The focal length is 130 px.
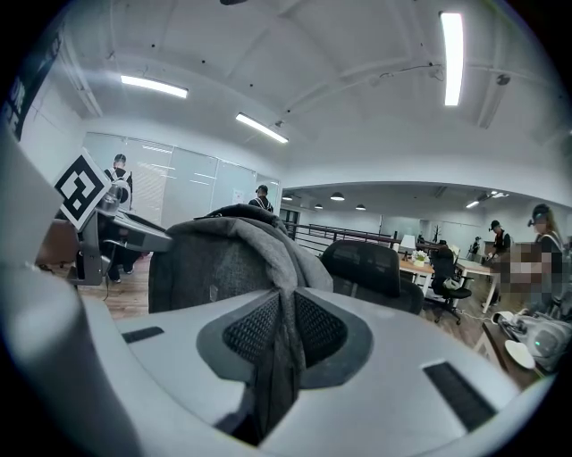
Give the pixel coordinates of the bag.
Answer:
(223,259)

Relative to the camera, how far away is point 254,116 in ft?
9.467

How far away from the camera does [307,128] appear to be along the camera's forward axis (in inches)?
128.20

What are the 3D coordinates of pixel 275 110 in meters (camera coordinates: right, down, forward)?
(-0.301, -2.811, 2.726)

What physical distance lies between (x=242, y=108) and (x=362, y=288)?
4.002m

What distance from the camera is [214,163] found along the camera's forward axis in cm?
297.7

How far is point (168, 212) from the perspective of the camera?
2426 millimetres

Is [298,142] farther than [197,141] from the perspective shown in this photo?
Yes

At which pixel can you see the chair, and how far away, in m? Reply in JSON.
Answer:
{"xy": [365, 268], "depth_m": 0.480}

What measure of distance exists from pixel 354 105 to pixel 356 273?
3511mm

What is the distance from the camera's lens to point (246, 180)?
3.657m

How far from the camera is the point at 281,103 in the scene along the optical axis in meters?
2.539

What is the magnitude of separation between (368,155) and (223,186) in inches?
141.99

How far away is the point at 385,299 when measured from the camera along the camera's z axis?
0.402m

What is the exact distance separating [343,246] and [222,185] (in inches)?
135.89

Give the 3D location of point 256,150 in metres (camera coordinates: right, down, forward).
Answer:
(-0.927, -2.224, 3.695)

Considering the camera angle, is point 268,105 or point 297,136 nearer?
point 268,105

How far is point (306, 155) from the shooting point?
3.915 meters

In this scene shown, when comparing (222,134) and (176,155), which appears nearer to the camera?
(176,155)
